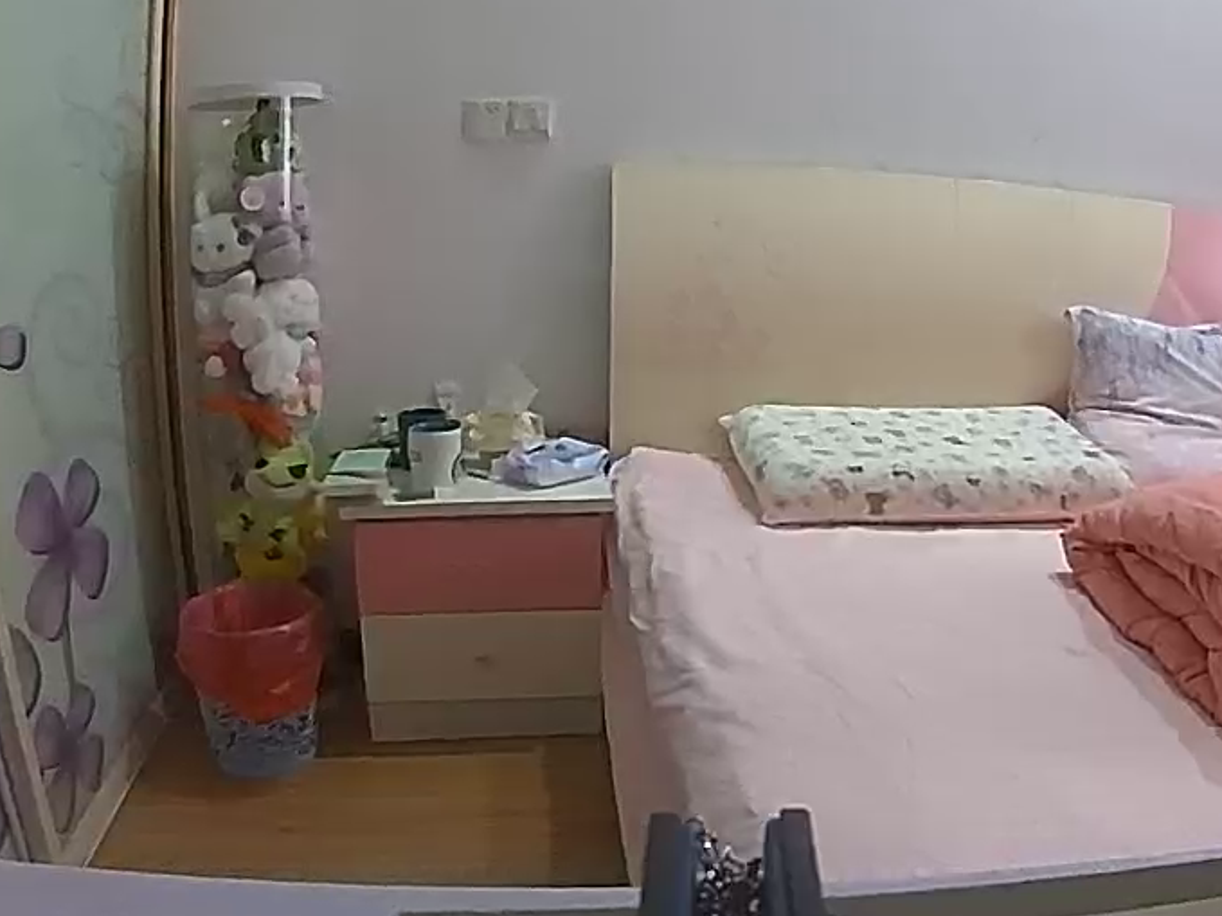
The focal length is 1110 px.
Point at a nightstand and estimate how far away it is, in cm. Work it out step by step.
Location: (477, 583)
Endpoints: (475, 477), (485, 734)
Span in pixels = sqrt((485 - 475)^2 + (734 - 477)^2) = 257 px
True span ≈ 45.9 cm
Depth = focal length * true span / span in pixels = 1110 * 45.9 / 257 = 198.2 cm
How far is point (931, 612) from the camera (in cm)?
144.1
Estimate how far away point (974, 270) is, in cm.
211.1
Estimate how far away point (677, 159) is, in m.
2.019
